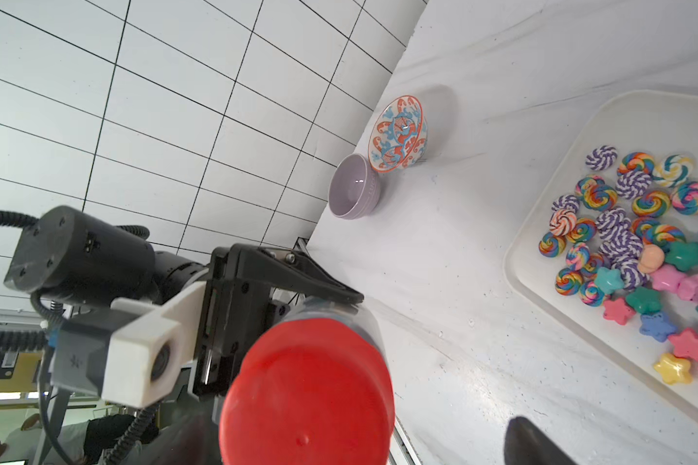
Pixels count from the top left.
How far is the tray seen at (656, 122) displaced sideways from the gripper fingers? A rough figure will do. Right by 29 centimeters.
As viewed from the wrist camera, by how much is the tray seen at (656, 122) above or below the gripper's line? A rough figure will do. Up by 5 centimeters.
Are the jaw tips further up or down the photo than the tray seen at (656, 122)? Down.
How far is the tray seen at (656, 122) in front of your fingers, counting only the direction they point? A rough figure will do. 27 centimeters.
